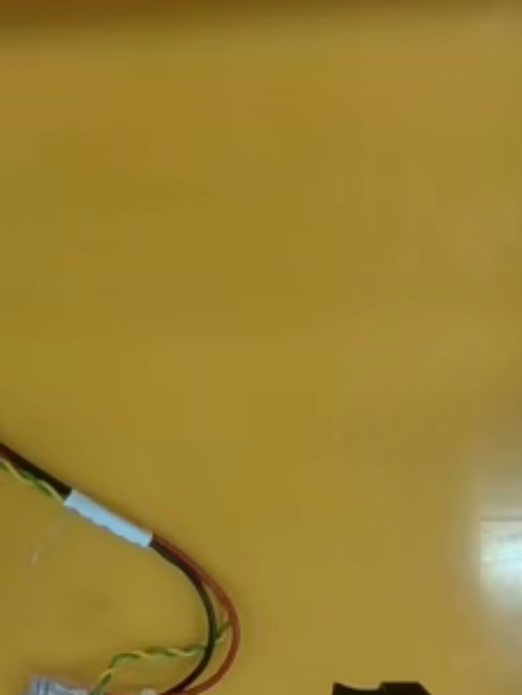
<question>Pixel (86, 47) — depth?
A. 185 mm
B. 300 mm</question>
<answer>A</answer>
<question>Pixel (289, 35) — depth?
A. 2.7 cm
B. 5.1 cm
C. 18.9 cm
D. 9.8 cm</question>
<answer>C</answer>
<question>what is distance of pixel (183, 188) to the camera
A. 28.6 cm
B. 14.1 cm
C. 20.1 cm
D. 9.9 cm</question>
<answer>C</answer>
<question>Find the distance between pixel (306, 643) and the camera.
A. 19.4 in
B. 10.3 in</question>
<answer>B</answer>
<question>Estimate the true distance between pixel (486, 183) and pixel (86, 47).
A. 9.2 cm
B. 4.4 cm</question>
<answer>A</answer>
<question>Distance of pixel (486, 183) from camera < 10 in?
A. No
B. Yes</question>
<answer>B</answer>
